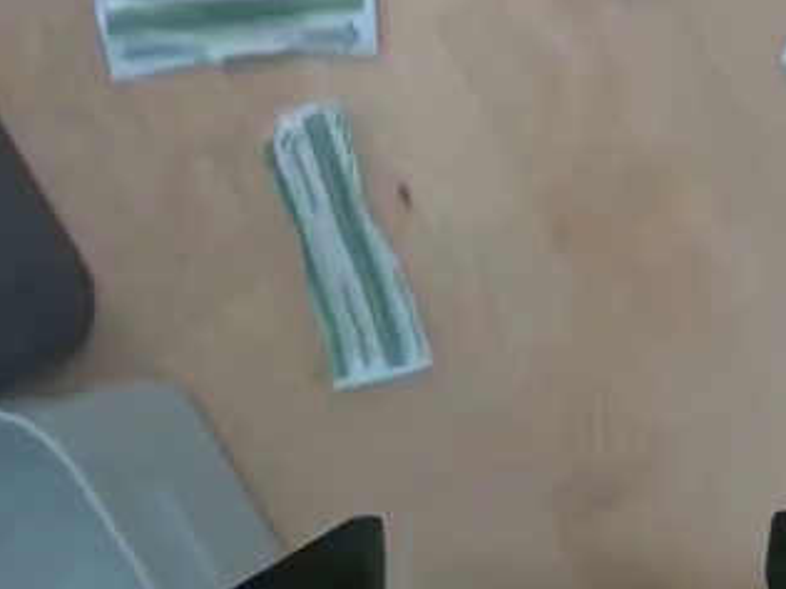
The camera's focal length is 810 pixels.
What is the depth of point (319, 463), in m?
0.277
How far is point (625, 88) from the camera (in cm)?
23.9
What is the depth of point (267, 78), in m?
0.248
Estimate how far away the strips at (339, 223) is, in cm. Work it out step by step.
True span ≈ 9.0 cm
Opposite edges: (305, 105), (386, 381)
Apparent span = √((386 − 305)² + (381 − 105)²) = 288 px
Distance = focal length × true span / apparent span = 810 × 9.0 / 288 = 25.3 cm
